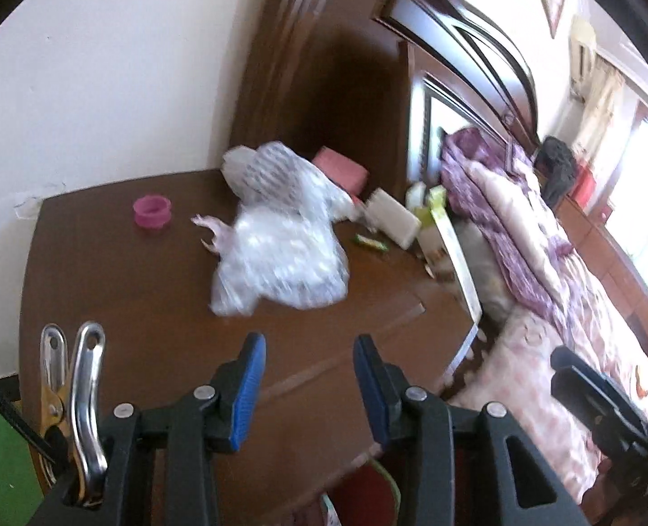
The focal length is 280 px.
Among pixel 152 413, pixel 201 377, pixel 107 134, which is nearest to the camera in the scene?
pixel 152 413

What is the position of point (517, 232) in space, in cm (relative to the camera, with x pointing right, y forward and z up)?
(36.6, 42.1, 5.9)

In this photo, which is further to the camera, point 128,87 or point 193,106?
point 193,106

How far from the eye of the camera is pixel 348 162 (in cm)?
40.7

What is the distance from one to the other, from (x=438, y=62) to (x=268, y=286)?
0.467 m

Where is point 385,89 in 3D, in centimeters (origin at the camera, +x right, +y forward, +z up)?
(9.7, 34.9, 26.3)

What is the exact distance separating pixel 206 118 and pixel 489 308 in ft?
1.829

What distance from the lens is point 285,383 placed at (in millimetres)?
188

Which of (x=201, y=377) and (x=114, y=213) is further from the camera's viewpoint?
(x=114, y=213)

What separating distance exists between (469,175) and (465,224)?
103 mm

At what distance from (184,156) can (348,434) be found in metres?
0.400

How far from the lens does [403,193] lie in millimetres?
384

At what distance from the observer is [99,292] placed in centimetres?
17.6

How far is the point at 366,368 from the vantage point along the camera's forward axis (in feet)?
0.303

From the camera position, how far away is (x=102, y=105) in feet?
0.692

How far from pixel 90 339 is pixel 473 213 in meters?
0.562

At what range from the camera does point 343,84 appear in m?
0.381

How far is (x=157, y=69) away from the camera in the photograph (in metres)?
0.231

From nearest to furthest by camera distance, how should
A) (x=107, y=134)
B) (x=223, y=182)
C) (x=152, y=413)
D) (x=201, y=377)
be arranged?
(x=152, y=413) < (x=201, y=377) < (x=107, y=134) < (x=223, y=182)

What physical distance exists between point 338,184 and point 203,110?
0.230m

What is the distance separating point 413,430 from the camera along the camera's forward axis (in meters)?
0.065

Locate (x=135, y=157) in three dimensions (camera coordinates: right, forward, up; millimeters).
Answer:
(-257, 291, 147)

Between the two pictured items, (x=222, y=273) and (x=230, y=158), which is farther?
(x=230, y=158)
